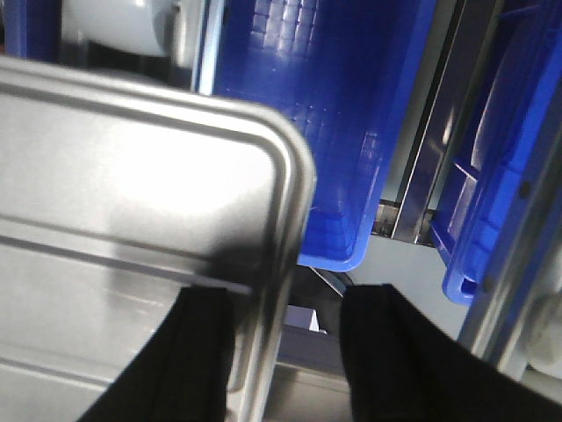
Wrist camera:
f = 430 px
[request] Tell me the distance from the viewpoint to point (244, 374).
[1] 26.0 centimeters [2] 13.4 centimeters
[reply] [2] 13.4 centimeters
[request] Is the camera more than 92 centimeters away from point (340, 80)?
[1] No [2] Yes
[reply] [1] No
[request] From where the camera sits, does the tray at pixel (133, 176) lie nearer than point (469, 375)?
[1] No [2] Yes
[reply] [1] No
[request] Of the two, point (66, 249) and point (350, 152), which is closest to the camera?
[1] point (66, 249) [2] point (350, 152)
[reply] [1] point (66, 249)
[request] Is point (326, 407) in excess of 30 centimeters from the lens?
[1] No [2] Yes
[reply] [1] No
